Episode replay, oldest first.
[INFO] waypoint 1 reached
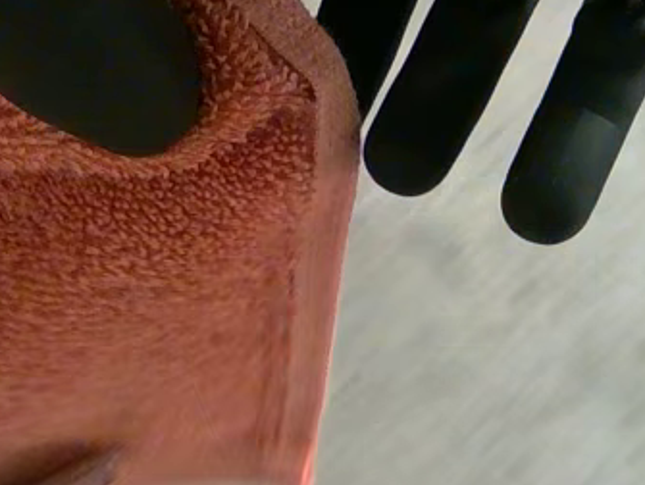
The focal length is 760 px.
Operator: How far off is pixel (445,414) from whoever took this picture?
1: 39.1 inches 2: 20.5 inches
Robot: 2
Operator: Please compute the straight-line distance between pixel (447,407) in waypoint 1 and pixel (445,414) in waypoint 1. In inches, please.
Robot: 0.2 inches
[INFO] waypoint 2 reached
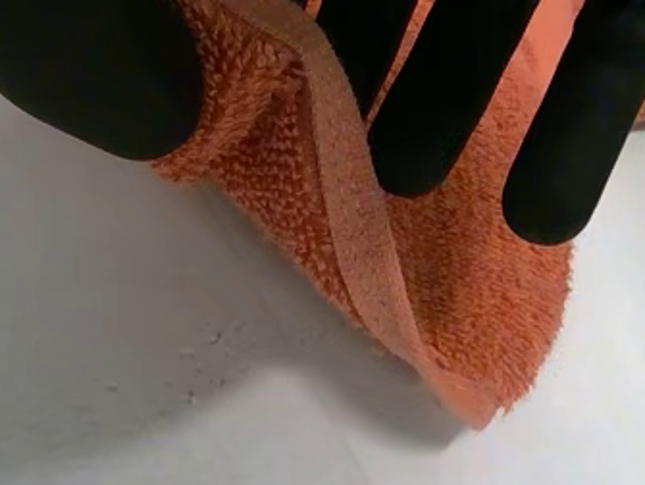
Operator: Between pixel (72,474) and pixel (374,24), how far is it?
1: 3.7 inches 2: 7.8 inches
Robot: 1
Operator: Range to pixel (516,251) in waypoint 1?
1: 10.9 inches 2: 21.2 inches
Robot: 2
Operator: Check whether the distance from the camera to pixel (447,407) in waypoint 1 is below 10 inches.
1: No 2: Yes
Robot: 1
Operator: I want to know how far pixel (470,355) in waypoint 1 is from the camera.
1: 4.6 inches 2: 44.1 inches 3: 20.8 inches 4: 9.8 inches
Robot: 3
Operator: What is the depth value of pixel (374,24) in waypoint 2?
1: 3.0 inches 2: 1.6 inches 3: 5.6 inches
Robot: 3
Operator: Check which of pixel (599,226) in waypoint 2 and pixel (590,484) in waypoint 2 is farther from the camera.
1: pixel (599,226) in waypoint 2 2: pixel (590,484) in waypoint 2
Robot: 1
